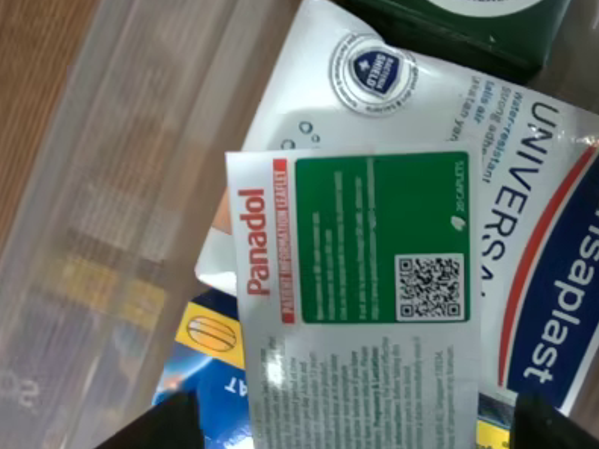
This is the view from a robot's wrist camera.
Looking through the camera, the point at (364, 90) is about 4.6in away.
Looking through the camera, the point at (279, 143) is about 4.8in away.
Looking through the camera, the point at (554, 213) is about 4.5in away.
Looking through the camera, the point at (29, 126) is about 7.1in away.
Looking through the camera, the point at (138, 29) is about 6.9in away.
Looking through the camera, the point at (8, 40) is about 7.1in away.
